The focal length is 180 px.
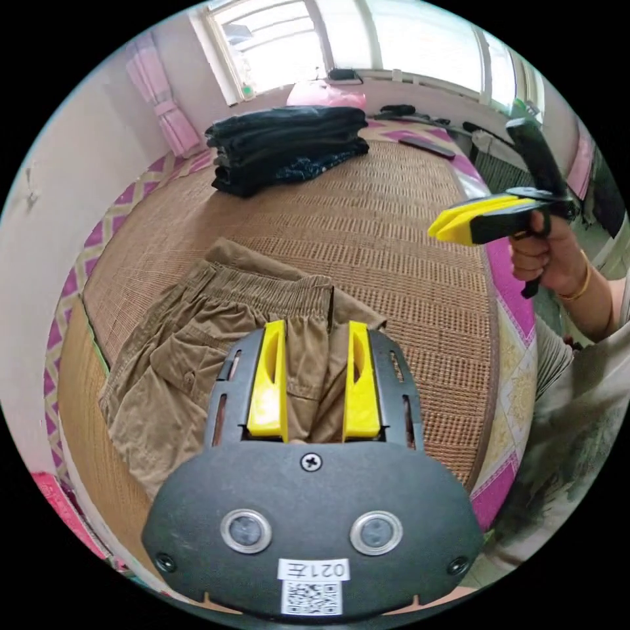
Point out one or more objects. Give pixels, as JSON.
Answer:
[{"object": "window", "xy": [368, 33]}, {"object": "light brown pants", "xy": [190, 348]}, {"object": "woven mat", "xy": [394, 249]}]

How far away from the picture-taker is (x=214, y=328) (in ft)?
1.707

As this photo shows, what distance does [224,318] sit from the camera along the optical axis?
526mm
